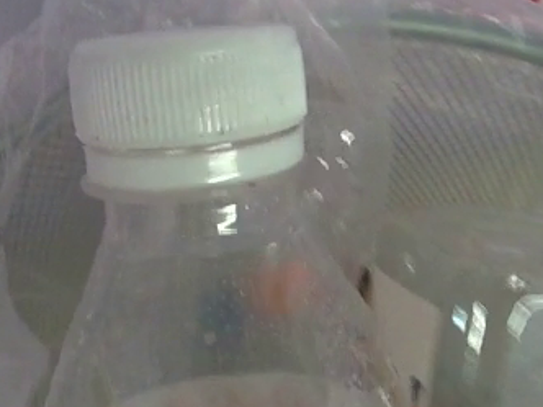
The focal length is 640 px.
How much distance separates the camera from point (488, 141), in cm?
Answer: about 20.0 cm
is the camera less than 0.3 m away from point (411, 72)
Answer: yes
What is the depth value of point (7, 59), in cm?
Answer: about 16.7 cm
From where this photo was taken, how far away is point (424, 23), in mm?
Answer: about 183 mm
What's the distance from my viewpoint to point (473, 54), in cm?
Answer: about 18.5 cm
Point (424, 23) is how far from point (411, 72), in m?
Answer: about 0.015 m
